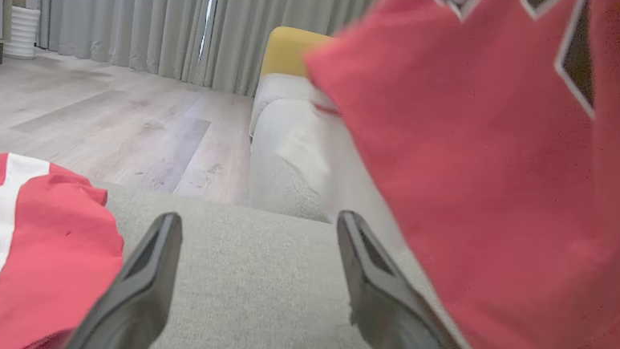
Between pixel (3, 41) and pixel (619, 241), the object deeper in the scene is pixel (3, 41).
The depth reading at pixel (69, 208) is 0.249 m.
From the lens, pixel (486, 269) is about 0.173 m away.
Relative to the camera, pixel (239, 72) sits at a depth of 3.583 m.
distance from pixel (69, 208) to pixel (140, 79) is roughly 3.109 m
